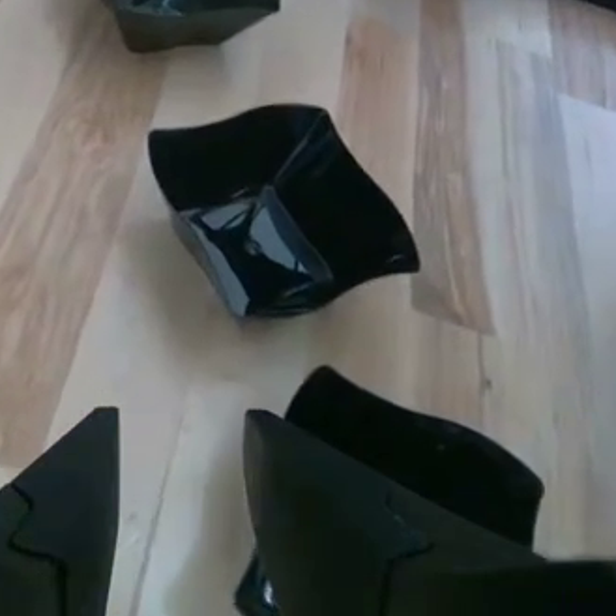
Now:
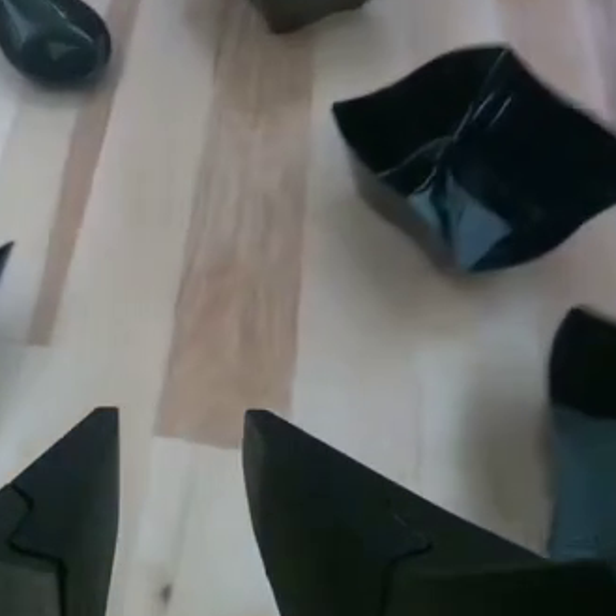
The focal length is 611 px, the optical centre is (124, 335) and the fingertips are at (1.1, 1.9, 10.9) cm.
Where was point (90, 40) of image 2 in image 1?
out of view
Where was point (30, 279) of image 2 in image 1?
out of view
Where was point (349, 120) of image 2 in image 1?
[162, 150]
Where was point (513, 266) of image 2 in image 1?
[288, 319]
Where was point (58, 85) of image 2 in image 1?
out of view
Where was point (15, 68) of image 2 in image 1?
out of view
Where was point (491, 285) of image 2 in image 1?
[269, 334]
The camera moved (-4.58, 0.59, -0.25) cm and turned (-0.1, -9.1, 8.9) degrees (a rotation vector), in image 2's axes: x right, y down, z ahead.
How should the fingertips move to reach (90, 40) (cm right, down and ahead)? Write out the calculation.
In image 1: out of view, so can't triangulate
Estimated depth ≈ 28.4 cm
Right of the camera = (x - centre x) × depth / focal length = (90 - 124) × 28.4 / 611 = -1.6 cm
Down from the camera = (y - centre y) × depth / focal length = (40 - 335) × 28.4 / 611 = -13.7 cm
Offset = (right, down, depth) - fingertips = (-1.6, -13.7, 28.4) - (1.1, 1.9, 10.9) = (-2.7, -15.6, 17.5) cm
Between the fingers? no
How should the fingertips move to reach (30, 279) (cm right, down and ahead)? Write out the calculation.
In image 1: out of view, so can't triangulate
Estimated depth ≈ 24.2 cm
Right of the camera = (x - centre x) × depth / focal length = (30 - 124) × 24.2 / 611 = -3.7 cm
Down from the camera = (y - centre y) × depth / focal length = (279 - 335) × 24.2 / 611 = -2.2 cm
Offset = (right, down, depth) - fingertips = (-3.7, -2.2, 24.2) - (1.1, 1.9, 10.9) = (-4.8, -4.1, 13.3) cm
Between the fingers? no
